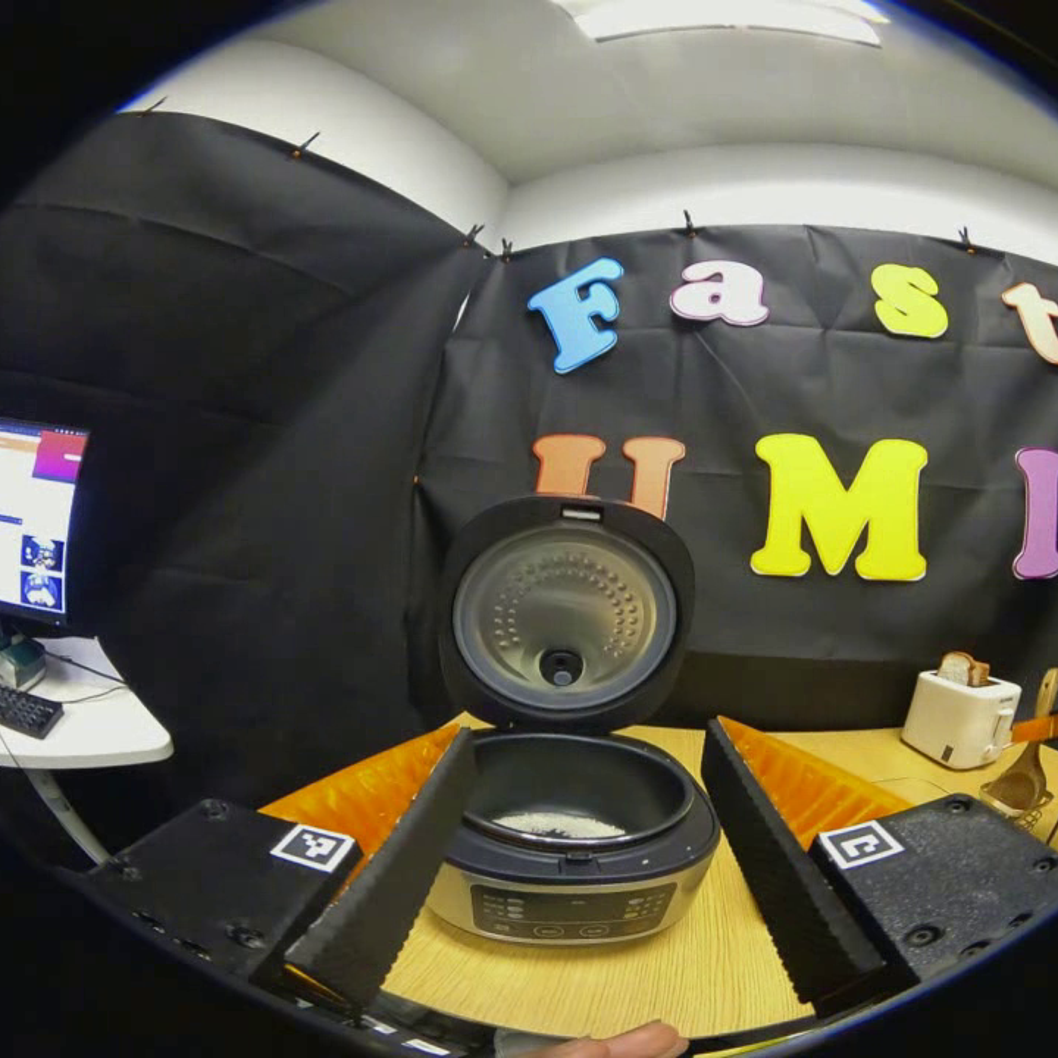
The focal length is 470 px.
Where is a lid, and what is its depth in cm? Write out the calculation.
Location: (565, 592)
Opposite edges: (446, 607), (687, 620)
Apparent size = sqrt((687 - 446)**2 + (620 - 607)**2) = 241 px
Real size ~ 21.9 cm
Depth = focal length * real size / apparent size = 470 * 21.9 / 241 = 42.7 cm
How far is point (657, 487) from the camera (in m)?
0.912
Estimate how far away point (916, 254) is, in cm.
73.4
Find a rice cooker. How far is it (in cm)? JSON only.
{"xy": [584, 842], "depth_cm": 23.1}
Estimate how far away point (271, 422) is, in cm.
74.6
